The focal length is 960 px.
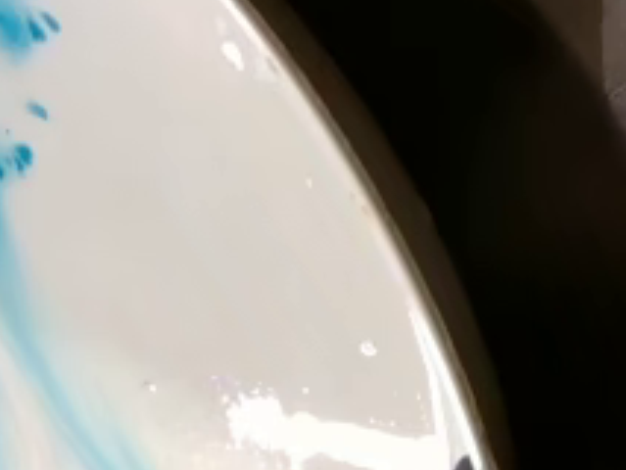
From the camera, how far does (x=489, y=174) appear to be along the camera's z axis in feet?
0.299

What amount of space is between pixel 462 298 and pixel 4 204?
58 millimetres

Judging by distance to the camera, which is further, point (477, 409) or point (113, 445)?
point (113, 445)

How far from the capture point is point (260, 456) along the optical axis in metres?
0.109

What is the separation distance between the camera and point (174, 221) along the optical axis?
0.106 m

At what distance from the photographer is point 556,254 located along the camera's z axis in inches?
3.53

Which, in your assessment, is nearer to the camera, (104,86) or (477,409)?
(477,409)

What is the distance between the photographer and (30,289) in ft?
0.399

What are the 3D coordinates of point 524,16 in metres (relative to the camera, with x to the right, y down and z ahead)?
(0.019, -0.020, 0.085)

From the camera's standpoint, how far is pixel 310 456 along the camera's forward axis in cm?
10.5

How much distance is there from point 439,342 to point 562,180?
1.9 centimetres

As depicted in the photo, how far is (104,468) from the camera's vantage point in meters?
0.124

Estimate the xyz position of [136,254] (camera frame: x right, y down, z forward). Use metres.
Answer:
(-0.018, 0.002, 0.110)

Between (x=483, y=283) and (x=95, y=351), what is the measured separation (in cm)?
4.8

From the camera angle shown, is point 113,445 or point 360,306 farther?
point 113,445

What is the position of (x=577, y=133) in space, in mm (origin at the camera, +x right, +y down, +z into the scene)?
(24, -9, 85)

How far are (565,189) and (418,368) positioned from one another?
2.2 cm

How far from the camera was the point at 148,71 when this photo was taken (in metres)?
0.101

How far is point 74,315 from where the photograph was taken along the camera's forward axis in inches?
4.67

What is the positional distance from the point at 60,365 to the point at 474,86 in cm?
6.2
